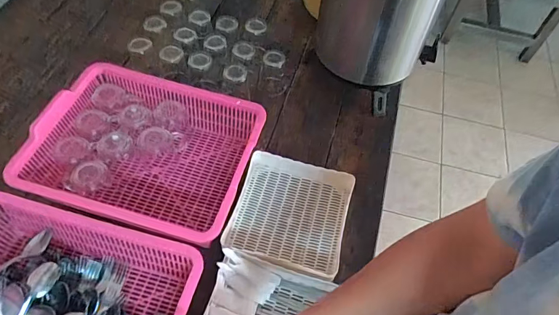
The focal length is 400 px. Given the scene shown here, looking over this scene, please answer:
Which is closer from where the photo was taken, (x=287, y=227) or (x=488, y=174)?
(x=287, y=227)

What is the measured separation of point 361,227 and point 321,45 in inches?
24.08

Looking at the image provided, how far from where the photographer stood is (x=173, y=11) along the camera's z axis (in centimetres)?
97.8

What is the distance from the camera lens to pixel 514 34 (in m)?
2.012

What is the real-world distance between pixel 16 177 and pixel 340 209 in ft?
1.926

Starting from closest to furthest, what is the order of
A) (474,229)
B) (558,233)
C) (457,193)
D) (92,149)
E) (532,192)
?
(558,233) < (532,192) < (474,229) < (92,149) < (457,193)

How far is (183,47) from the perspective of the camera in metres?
0.910

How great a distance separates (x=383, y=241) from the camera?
151.4cm

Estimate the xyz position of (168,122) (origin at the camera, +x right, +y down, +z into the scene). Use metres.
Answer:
(-0.221, -0.069, 0.809)

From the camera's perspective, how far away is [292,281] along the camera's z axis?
711mm

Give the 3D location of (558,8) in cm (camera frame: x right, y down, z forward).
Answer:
(134.8, -71.6, 190.0)

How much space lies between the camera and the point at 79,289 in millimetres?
660

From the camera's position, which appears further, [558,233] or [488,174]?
[488,174]

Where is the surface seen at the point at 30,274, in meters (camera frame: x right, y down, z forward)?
(-0.399, 0.188, 0.656)

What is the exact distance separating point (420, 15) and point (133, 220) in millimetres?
636

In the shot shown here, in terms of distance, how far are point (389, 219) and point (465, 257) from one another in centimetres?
119.8

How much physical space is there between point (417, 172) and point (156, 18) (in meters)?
1.196

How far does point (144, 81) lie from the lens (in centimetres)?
84.3

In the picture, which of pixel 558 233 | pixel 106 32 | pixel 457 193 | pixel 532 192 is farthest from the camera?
pixel 457 193

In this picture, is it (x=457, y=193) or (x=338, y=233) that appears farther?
(x=457, y=193)

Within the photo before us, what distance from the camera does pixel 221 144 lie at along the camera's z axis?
2.886 ft

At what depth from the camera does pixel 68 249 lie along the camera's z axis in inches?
28.74

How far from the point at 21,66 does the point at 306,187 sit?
770mm
